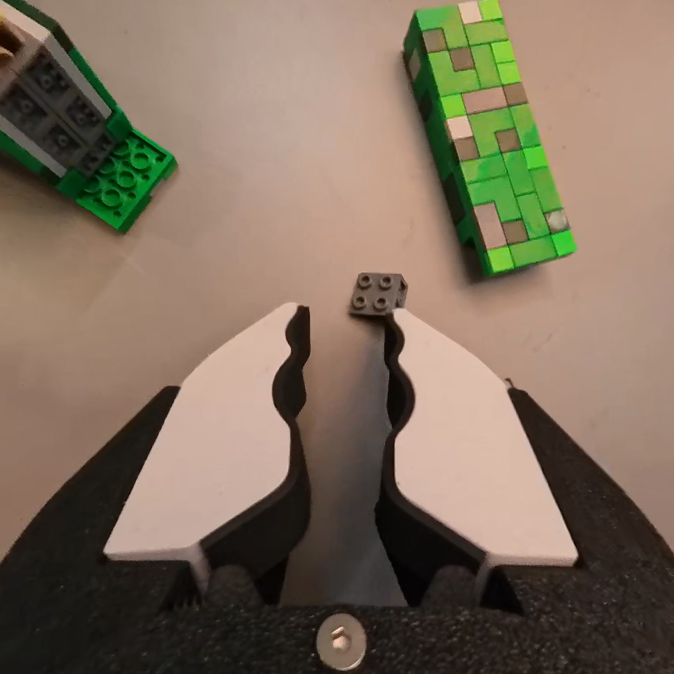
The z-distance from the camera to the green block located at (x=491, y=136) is 150 millimeters.
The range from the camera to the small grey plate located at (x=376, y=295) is 155 millimeters.
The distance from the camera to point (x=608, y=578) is 58 millimeters.
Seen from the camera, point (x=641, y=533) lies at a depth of 64 millimeters.
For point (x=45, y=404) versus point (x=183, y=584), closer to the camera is point (x=183, y=584).
